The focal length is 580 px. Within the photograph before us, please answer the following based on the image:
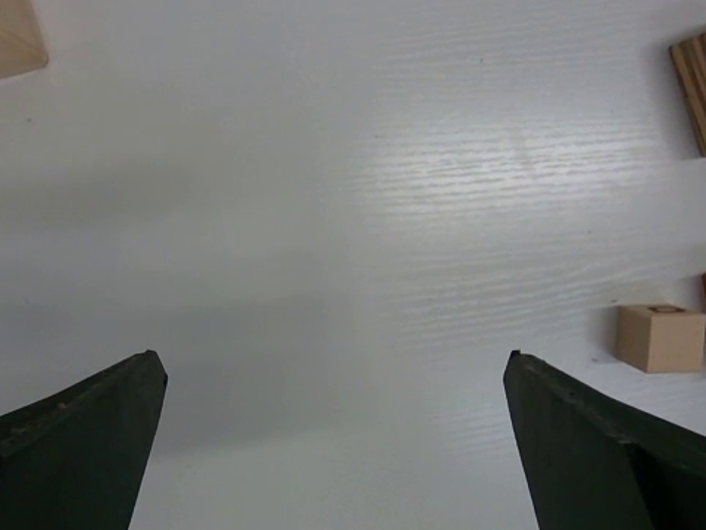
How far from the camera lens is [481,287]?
295mm

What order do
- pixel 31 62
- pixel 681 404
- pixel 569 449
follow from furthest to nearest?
1. pixel 681 404
2. pixel 31 62
3. pixel 569 449

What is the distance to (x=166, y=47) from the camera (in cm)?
26.7

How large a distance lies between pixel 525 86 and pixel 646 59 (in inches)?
2.52

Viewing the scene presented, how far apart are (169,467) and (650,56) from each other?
1.044 ft

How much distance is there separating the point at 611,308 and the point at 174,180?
232 millimetres

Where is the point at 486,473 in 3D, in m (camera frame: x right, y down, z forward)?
(0.072, 0.113, 0.306)

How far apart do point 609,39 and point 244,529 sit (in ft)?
1.018

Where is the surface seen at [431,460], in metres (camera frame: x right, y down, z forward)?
(0.042, 0.104, 0.303)

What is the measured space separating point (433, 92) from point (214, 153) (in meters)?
0.109

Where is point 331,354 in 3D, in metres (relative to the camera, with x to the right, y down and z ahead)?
(-0.011, 0.045, 0.290)

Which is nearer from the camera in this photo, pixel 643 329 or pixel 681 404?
pixel 643 329

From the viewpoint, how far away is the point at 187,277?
27.9 cm

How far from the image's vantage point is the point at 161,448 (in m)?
0.287

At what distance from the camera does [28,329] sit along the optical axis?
274 millimetres

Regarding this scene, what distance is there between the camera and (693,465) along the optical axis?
0.236ft

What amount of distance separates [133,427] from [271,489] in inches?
7.25

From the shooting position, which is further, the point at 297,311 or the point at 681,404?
the point at 681,404

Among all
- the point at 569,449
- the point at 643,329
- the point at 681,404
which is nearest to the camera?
the point at 569,449

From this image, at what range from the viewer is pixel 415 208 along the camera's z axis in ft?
0.940

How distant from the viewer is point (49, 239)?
10.65 inches

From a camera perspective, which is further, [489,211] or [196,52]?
[489,211]

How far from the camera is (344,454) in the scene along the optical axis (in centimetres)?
29.7
